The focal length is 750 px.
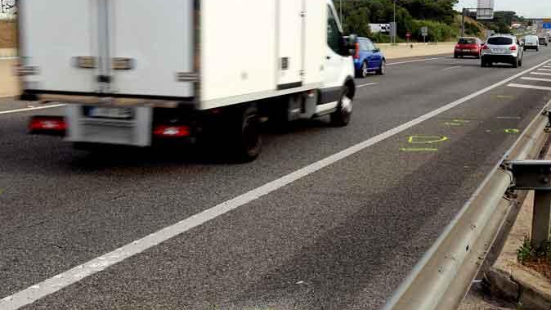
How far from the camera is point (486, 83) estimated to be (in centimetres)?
2484

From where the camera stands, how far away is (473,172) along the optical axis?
8592 mm

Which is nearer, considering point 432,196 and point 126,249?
point 126,249

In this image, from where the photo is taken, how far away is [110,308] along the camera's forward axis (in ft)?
14.6

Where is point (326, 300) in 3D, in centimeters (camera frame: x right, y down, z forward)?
(31, 88, 454)

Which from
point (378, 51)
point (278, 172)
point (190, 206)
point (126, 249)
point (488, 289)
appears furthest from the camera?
point (378, 51)

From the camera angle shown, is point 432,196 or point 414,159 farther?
point 414,159

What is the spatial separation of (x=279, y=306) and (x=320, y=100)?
7.22 m

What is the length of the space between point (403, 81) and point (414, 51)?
28073 mm

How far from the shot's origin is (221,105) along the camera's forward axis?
27.0 ft

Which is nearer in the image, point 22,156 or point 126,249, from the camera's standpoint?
point 126,249

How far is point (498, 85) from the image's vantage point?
23750 millimetres

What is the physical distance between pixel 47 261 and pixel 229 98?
11.6ft

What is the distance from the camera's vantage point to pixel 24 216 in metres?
6.54

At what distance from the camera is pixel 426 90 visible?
2110 centimetres

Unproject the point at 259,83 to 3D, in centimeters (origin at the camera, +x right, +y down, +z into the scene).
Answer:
(-19, -86, 908)

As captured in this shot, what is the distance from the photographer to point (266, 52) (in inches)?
360

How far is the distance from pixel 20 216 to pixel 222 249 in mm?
2018

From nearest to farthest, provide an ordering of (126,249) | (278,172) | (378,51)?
(126,249) → (278,172) → (378,51)

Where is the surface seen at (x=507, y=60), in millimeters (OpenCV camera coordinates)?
(11521, -4677, 36757)

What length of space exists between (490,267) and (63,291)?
8.65 ft

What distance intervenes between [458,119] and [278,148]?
194 inches

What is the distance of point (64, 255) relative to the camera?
5.43m
